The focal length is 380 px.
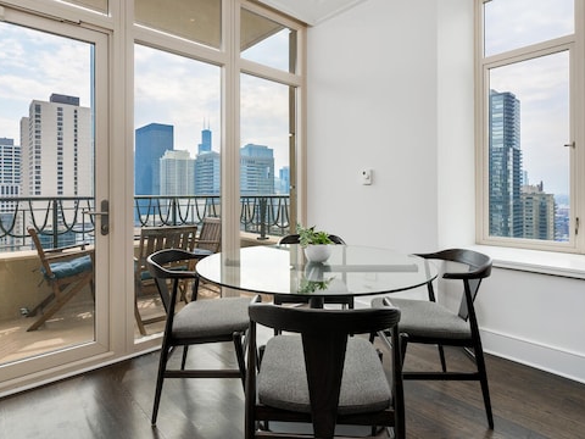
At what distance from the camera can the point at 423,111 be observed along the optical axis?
3.00m

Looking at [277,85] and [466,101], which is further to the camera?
[277,85]

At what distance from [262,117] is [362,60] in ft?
3.35

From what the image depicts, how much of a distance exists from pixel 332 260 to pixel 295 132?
202 centimetres

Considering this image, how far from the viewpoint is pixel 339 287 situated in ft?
5.52

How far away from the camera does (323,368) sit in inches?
44.6

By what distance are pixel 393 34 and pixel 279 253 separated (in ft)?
6.79

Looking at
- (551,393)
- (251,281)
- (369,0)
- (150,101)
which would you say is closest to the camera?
(251,281)

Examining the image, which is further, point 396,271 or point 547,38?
point 547,38

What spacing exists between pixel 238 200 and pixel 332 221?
0.98m

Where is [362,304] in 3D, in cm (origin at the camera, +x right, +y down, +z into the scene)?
(62, 76, 347)

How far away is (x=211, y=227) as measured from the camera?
125 inches

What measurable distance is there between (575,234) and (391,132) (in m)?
1.50

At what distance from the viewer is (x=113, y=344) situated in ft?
8.39

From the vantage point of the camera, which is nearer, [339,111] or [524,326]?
[524,326]

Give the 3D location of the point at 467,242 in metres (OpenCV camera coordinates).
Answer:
(1.42, 0.18, 3.19)

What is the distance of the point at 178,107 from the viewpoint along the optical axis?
9.59 feet

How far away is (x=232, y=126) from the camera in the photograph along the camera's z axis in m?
3.22

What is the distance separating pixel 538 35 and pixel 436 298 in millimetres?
2081

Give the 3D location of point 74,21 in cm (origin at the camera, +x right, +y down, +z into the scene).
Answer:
(-135, -122, 232)

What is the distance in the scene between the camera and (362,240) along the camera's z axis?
11.4ft

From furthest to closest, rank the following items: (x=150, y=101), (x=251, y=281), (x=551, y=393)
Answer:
(x=150, y=101) → (x=551, y=393) → (x=251, y=281)

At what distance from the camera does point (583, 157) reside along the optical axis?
8.86 feet
